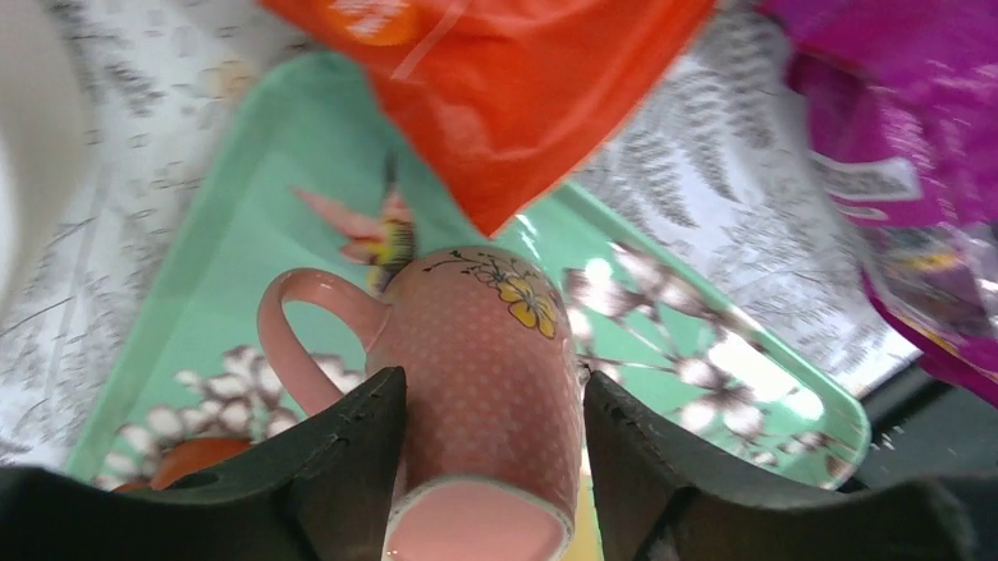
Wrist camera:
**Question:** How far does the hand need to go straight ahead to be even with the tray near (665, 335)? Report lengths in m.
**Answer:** 0.064

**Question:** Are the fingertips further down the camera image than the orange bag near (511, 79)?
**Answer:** yes

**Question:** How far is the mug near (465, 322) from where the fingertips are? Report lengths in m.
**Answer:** 0.018

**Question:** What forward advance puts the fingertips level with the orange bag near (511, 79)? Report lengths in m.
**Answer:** 0.072

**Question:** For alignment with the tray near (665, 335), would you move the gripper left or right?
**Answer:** right

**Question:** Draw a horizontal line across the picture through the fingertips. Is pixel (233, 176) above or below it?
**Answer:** above

